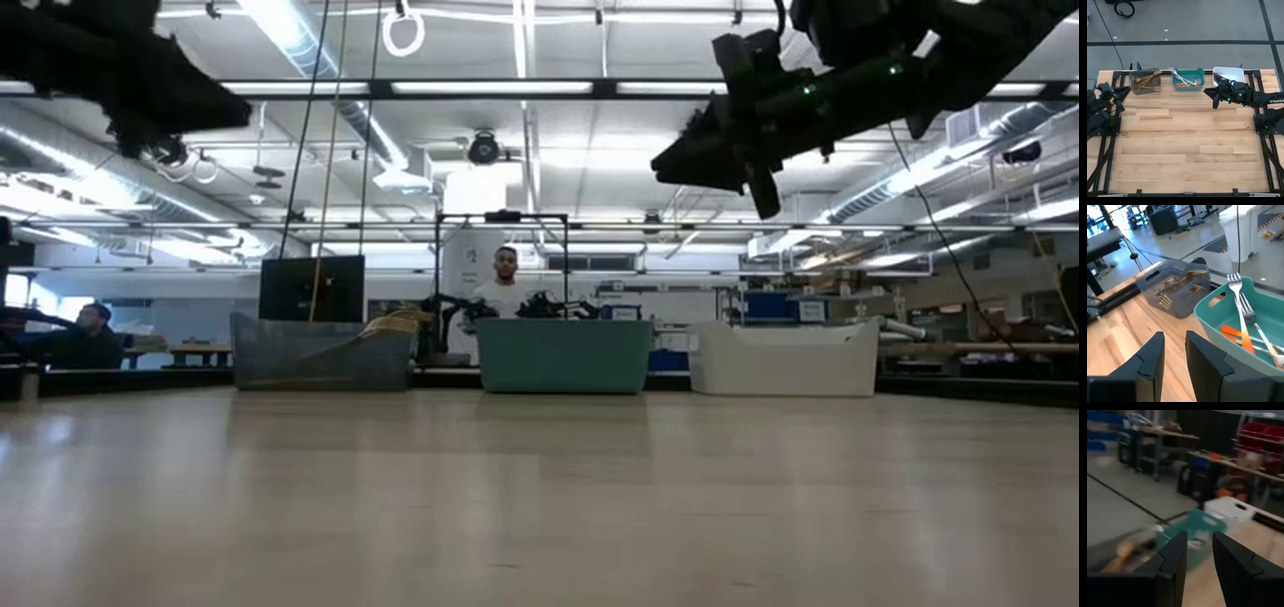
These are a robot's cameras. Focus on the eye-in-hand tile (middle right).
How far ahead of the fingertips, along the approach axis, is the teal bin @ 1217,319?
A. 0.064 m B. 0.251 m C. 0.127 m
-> B
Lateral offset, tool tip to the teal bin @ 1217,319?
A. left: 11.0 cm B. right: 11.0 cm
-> B
